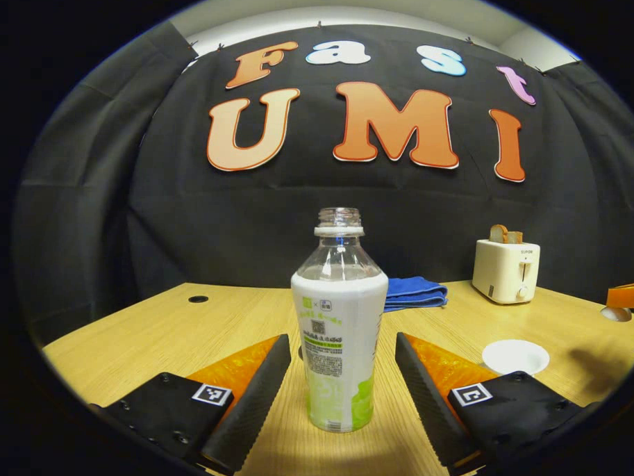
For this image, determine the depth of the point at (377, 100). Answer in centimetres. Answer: 52.9
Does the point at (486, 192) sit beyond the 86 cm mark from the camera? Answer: no
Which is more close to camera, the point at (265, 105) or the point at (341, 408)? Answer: point at (341, 408)
